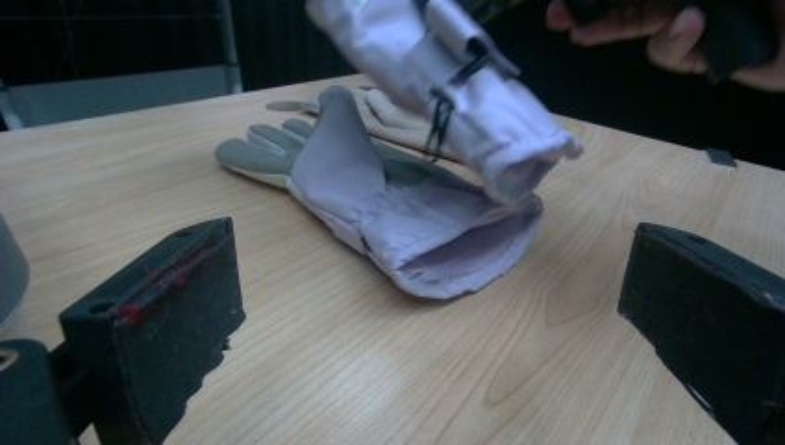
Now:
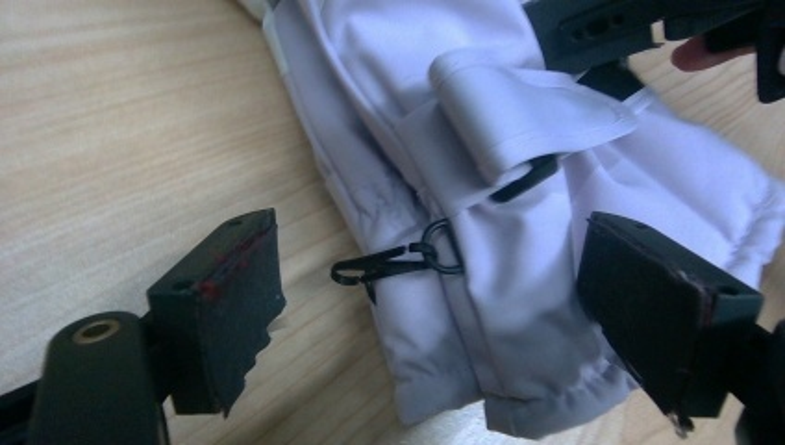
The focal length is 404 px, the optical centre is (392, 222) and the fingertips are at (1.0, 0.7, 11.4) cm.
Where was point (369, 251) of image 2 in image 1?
[367, 233]
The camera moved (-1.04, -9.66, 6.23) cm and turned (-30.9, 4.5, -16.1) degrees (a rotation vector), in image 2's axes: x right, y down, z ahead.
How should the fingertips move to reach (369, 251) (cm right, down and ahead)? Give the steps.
Same point in image 1: (367, 233)
Lens distortion: small
Corrected for the turn = (367, 233) rotated by (30.9, -4.5, 16.1) degrees = (360, -17)
Disparity in y = -17 - 251 = -268 px
Pixels from centre = -17 - 222 = -239 px
Depth = (focal length * move down - pixels from centre * move ahead) / disparity = (404 * (-9.66) - (-239) * 6.23) / (-268) = (-3902.64 - (-1488.97)) / (-268) = -2413.67 / (-268) = 9.0 cm
Right of the camera = (x - centre x) * depth / focal length = (369 - 392) * 9.0 / 404 = -0.5 cm
Down from the camera = (y - centre y) * depth / focal length = (251 - 222) * 9.0 / 404 = 0.6 cm
Offset = (right, down, depth) - fingertips = (-0.5, 0.6, 9.0) - (1.0, 0.7, 11.4) = (-1.5, -0.1, -2.4) cm
If I closed now, would that point be between the fingertips? yes
